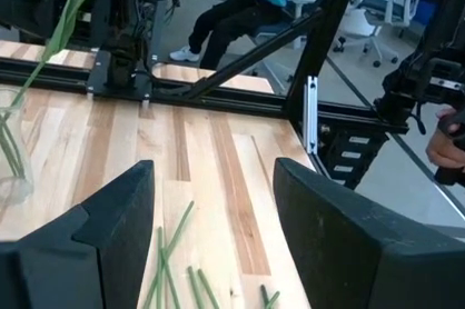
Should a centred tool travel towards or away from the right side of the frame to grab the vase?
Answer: away from
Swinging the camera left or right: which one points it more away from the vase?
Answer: right
